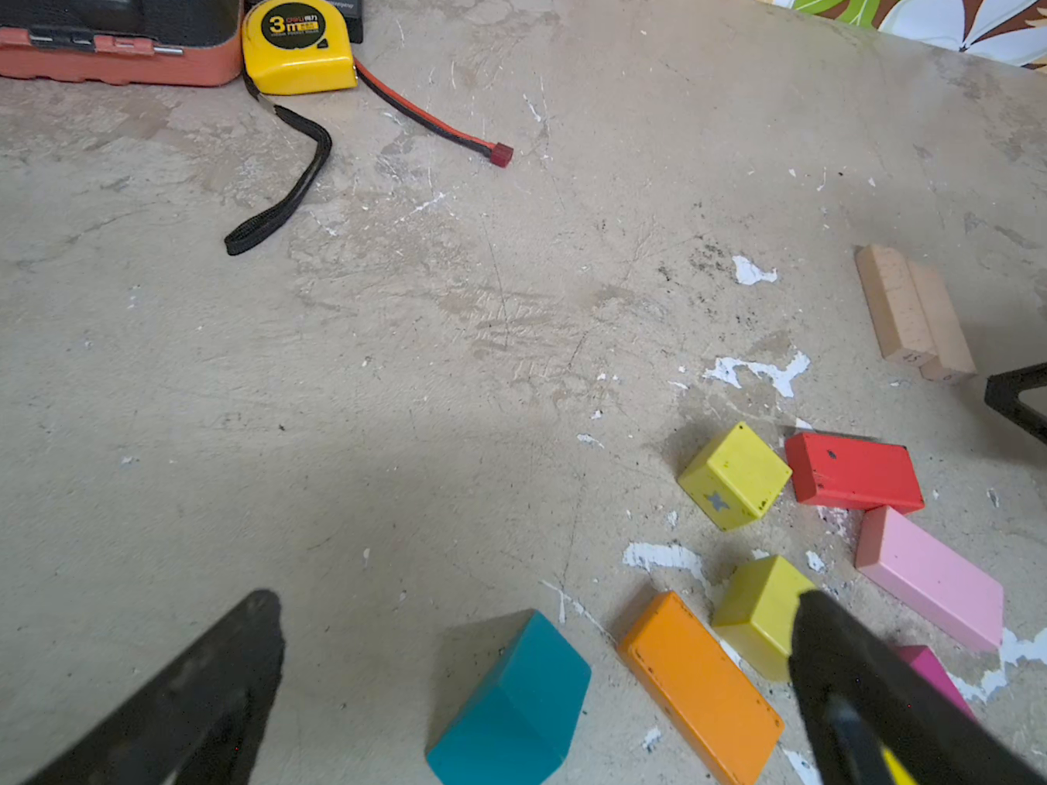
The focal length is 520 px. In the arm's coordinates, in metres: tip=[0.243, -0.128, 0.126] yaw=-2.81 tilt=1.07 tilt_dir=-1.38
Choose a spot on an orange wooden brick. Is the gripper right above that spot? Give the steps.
Orange wooden brick: pixel (702, 690)
Spot straight below the gripper: (456, 664)
Error right in the image ~ 0.088 m
Error up in the image ~ -0.008 m
Image right, in the arm's axes = (cos(yaw), sin(yaw)) = (cos(-2.81), sin(-2.81)) = (-0.946, -0.326)
Image up, in the arm's axes = (-sin(yaw), cos(yaw)) = (0.326, -0.946)
Move = error right * image right + error up * image up = 0.088 * (-0.946, -0.326) + (-0.008) * (0.326, -0.946) = (-0.086, -0.021) m
Goal = tip + move = (0.243, -0.128) + (-0.086, -0.021) = (0.157, -0.149) m
Distance to move = sqrt((-0.086)**2 + (-0.021)**2) = 0.089 m
Lined up (within 0.02 m)? 0.089 >= 0.02, so no
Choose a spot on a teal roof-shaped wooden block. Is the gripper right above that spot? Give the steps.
Teal roof-shaped wooden block: pixel (514, 706)
Spot straight below the gripper: (456, 664)
Error right in the image ~ 0.015 m
Error up in the image ~ -0.011 m
Image right, in the arm's axes = (cos(yaw), sin(yaw)) = (cos(-2.81), sin(-2.81)) = (-0.946, -0.326)
Image up, in the arm's axes = (-sin(yaw), cos(yaw)) = (0.326, -0.946)
Move = error right * image right + error up * image up = 0.015 * (-0.946, -0.326) + (-0.011) * (0.326, -0.946) = (-0.018, 0.006) m
Goal = tip + move = (0.243, -0.128) + (-0.018, 0.006) = (0.225, -0.122) m
Distance to move = sqrt((-0.018)**2 + 0.006**2) = 0.019 m
Lined up (within 0.02 m)? 0.019 < 0.02, so yes
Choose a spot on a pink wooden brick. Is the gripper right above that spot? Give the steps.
Pink wooden brick: pixel (932, 576)
Spot straight below the gripper: (456, 664)
Error right in the image ~ 0.211 m
Error up in the image ~ 0.031 m
Image right, in the arm's axes = (cos(yaw), sin(yaw)) = (cos(-2.81), sin(-2.81)) = (-0.946, -0.326)
Image up, in the arm's axes = (-sin(yaw), cos(yaw)) = (0.326, -0.946)
Move = error right * image right + error up * image up = 0.211 * (-0.946, -0.326) + 0.031 * (0.326, -0.946) = (-0.189, -0.098) m
Goal = tip + move = (0.243, -0.128) + (-0.189, -0.098) = (0.054, -0.226) m
Distance to move = sqrt((-0.189)**2 + (-0.098)**2) = 0.213 m
Lined up (within 0.02 m)? 0.213 >= 0.02, so no
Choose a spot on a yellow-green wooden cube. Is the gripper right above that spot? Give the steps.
Yellow-green wooden cube: pixel (758, 613)
Spot straight below the gripper: (456, 664)
Error right in the image ~ 0.106 m
Error up in the image ~ 0.014 m
Image right, in the arm's axes = (cos(yaw), sin(yaw)) = (cos(-2.81), sin(-2.81)) = (-0.946, -0.326)
Image up, in the arm's axes = (-sin(yaw), cos(yaw)) = (0.326, -0.946)
Move = error right * image right + error up * image up = 0.106 * (-0.946, -0.326) + 0.014 * (0.326, -0.946) = (-0.096, -0.048) m
Goal = tip + move = (0.243, -0.128) + (-0.096, -0.048) = (0.147, -0.176) m
Distance to move = sqrt((-0.096)**2 + (-0.048)**2) = 0.107 m
Lined up (within 0.02 m)? 0.107 >= 0.02, so no
